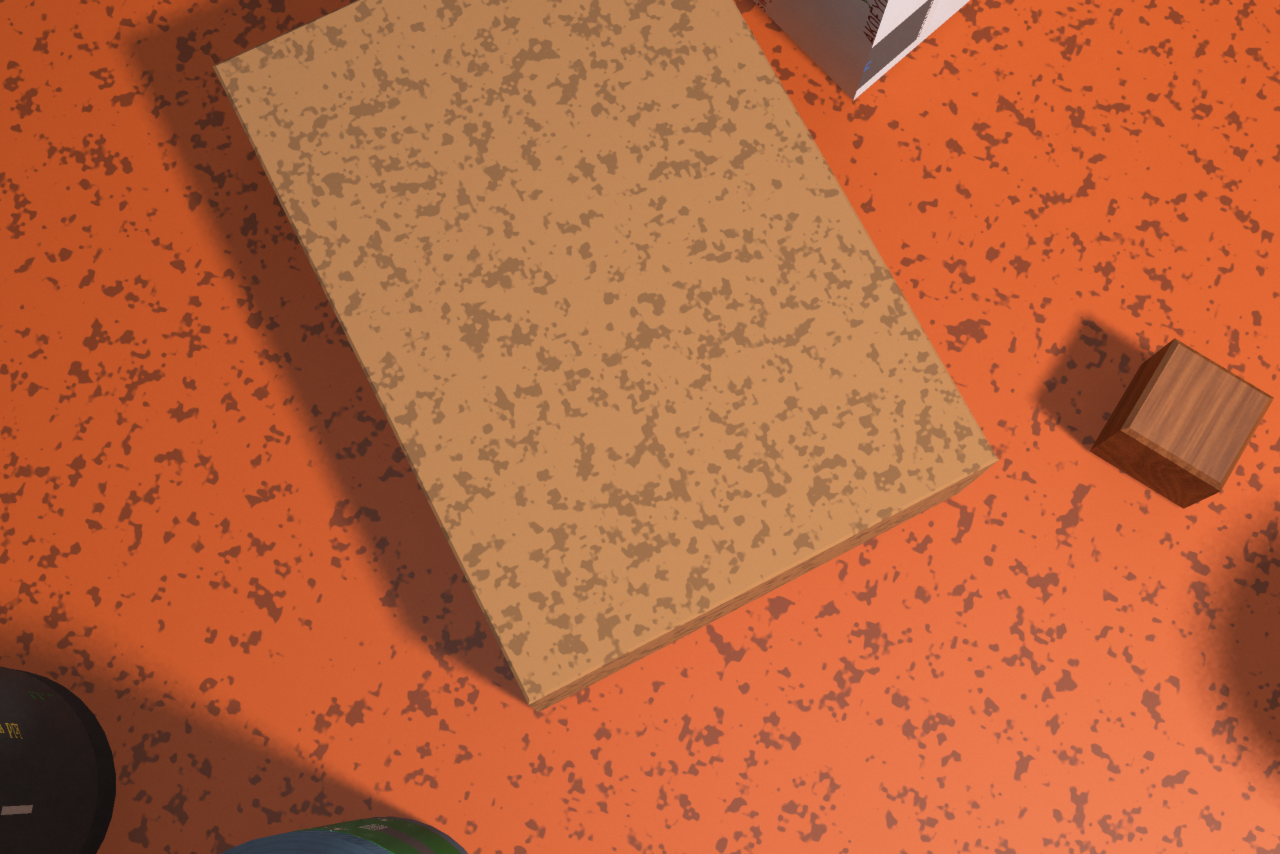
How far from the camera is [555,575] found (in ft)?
1.233

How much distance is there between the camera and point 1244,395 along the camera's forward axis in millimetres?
409

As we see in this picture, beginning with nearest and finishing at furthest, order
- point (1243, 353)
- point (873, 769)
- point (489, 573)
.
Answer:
1. point (489, 573)
2. point (873, 769)
3. point (1243, 353)

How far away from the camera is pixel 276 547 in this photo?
0.426m

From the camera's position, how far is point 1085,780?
1.364ft

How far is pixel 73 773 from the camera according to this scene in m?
0.380

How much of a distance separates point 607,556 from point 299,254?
139mm

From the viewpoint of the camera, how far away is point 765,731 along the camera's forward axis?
16.43 inches

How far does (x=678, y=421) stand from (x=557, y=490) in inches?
1.37

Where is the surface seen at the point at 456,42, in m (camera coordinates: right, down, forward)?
(-0.048, -0.101, 0.406)

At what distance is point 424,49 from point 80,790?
0.682 feet

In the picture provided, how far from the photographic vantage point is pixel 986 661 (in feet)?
1.385

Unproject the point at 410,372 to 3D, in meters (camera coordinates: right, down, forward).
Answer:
(-0.057, -0.014, 0.386)

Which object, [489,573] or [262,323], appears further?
[262,323]

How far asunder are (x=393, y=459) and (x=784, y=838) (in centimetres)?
14.9

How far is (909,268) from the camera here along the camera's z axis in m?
0.447

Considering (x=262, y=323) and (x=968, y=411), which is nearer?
(x=968, y=411)
